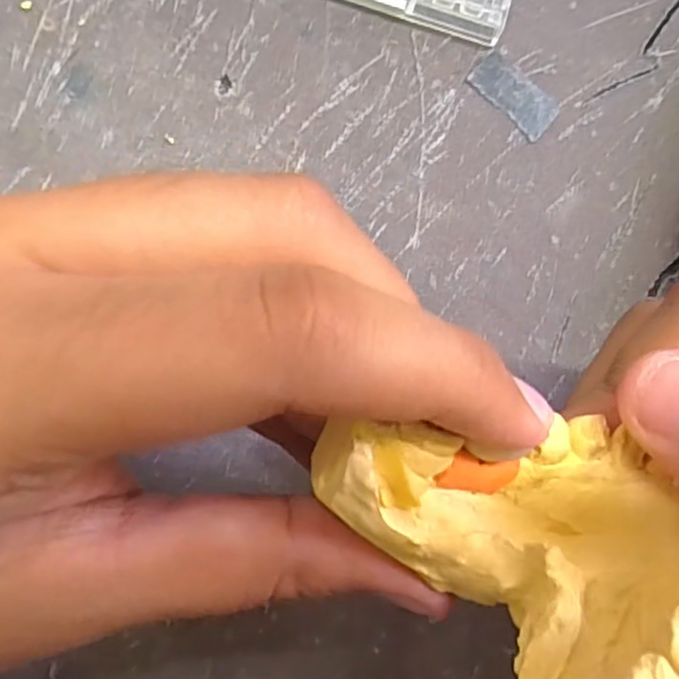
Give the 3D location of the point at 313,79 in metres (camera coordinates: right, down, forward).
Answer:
(-0.006, -0.063, 0.159)

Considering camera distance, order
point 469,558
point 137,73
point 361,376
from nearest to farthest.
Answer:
point 361,376 < point 469,558 < point 137,73

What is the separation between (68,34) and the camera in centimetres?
15.5

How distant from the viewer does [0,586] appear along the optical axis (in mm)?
84

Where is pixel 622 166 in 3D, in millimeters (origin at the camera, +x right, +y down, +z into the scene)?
(71, -43, 165)

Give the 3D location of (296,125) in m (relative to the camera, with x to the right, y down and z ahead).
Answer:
(-0.010, -0.052, 0.159)

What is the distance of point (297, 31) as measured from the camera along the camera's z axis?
0.523 feet

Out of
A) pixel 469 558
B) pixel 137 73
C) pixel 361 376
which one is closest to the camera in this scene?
pixel 361 376

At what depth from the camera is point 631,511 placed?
96 millimetres

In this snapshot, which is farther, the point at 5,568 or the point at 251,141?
the point at 251,141

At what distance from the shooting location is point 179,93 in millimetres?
157

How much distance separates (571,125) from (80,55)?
12.1 cm

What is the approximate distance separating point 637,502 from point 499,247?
0.08 m

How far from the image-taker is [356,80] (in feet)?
0.53

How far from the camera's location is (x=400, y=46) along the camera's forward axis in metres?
0.16

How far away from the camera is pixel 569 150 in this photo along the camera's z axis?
0.537ft

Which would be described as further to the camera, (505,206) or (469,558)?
(505,206)

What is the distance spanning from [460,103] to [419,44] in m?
0.02

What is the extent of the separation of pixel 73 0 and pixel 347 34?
6.5 cm

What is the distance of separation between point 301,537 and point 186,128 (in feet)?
0.35

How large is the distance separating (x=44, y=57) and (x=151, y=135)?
0.101 ft

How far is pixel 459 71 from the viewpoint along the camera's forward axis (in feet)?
0.53

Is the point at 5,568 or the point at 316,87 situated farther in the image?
the point at 316,87
